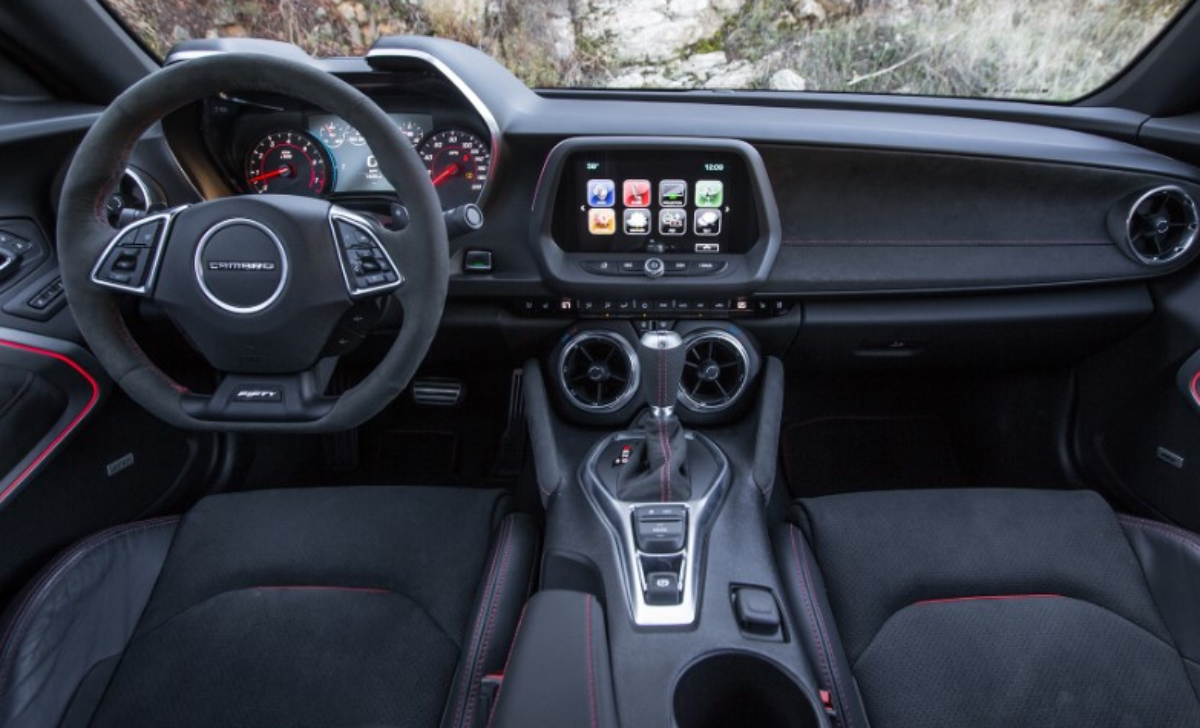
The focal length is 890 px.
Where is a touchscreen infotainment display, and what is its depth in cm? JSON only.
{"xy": [655, 203], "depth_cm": 98.2}
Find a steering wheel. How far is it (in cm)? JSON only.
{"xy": [252, 265], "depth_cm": 73.6}
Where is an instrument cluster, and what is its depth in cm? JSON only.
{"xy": [342, 152], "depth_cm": 101.1}
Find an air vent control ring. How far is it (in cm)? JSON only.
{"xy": [598, 371], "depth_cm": 102.4}
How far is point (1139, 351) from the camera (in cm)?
107.3
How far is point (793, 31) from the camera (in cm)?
111.5
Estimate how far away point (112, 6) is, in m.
1.005
